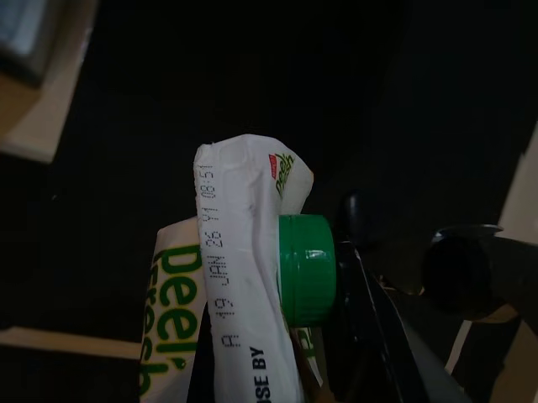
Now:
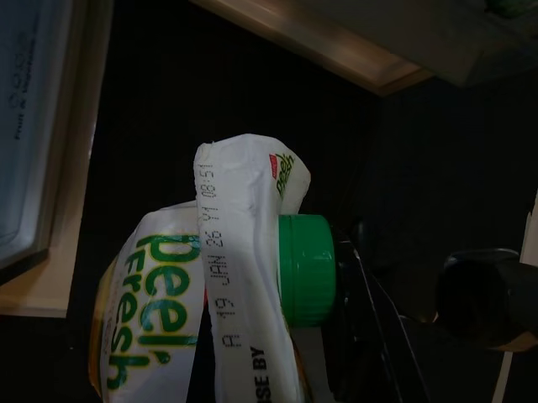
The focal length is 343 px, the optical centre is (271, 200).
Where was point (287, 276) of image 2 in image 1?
on the gripper
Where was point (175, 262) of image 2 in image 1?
moved
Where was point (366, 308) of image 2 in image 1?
on the gripper
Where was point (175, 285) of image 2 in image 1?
moved
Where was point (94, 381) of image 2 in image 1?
on the gripper
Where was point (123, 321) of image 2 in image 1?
on the gripper
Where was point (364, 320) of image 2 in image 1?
on the gripper
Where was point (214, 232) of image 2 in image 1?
moved
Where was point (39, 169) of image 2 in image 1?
out of view
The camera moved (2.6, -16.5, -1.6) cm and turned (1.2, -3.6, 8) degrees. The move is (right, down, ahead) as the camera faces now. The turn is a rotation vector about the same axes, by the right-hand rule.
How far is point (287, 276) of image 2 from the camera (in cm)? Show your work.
Same point in image 1: it moves with the camera, so can't triangulate
Estimated depth ≈ 7.3 cm
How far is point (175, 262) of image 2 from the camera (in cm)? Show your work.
Same point in image 1: it moved, so can't triangulate
Estimated depth ≈ 9.1 cm
